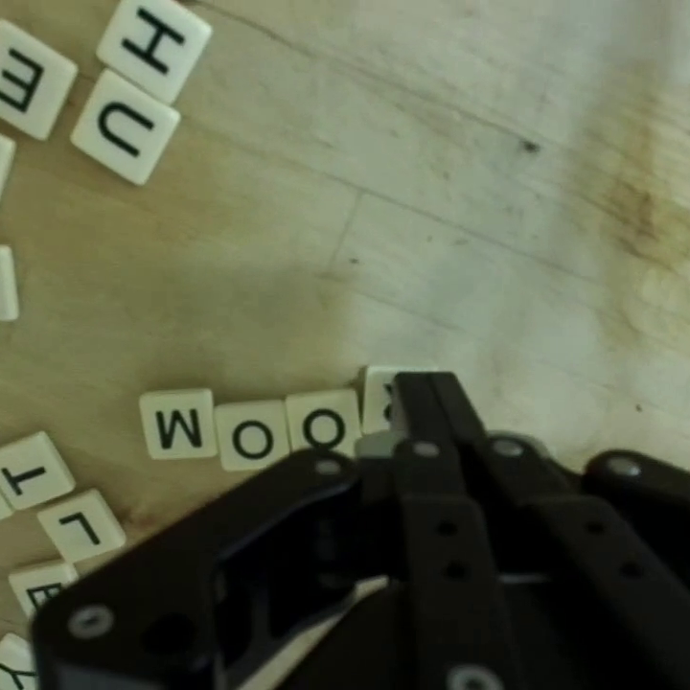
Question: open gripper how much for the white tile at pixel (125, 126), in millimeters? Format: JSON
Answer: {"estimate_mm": 19}

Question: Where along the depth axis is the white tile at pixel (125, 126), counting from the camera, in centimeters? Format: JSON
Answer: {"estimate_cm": 15.5}

